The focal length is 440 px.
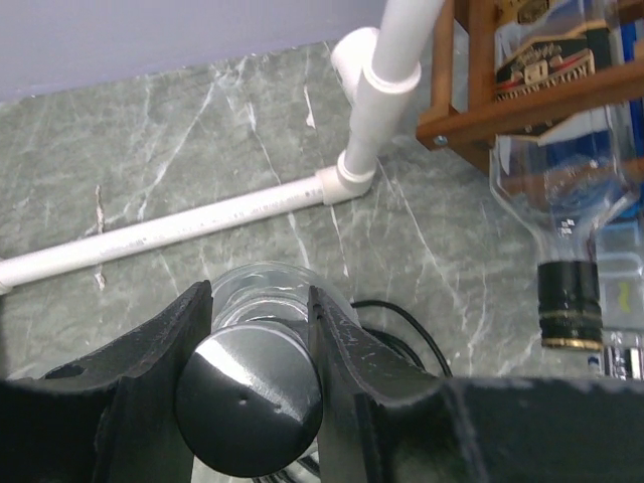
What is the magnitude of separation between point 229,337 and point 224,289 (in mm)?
90

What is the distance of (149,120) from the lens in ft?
1.420

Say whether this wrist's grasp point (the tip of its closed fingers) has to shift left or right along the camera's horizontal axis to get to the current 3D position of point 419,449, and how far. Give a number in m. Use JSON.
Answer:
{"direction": "right", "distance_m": 0.030}

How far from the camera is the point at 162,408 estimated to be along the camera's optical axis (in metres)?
0.081

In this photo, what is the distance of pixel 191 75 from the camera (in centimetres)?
44.8

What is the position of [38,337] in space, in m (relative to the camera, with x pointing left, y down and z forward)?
(0.259, 0.088, 0.371)

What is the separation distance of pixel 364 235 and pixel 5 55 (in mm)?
382

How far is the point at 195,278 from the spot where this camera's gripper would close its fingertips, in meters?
0.264

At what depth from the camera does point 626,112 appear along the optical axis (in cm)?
26.8

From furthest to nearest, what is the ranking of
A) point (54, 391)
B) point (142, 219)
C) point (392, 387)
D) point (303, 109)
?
point (303, 109) > point (142, 219) > point (392, 387) > point (54, 391)

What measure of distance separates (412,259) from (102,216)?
0.298 metres

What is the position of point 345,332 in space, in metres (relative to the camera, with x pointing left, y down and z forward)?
(-0.005, 0.021, 0.100)

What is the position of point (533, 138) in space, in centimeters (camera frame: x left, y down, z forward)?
(-12.0, -5.9, 26.0)

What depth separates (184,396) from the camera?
9.3cm

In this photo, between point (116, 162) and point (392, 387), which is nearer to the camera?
point (392, 387)

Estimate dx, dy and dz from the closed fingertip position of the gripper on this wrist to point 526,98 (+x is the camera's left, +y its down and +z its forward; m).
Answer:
(-0.124, -0.091, 0.083)

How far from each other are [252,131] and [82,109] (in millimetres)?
183

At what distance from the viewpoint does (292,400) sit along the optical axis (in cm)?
9.6

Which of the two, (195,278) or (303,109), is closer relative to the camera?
(195,278)

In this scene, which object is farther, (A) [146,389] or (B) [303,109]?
(B) [303,109]

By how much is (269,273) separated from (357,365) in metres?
0.124

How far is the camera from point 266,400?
0.096 m

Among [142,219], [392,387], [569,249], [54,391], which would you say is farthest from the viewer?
[142,219]

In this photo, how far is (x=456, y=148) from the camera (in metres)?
0.288

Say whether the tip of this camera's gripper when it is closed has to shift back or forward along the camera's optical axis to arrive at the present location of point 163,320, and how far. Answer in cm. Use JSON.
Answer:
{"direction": "back", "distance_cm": 4.5}

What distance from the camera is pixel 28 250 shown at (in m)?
0.391

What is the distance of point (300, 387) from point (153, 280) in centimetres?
33.0
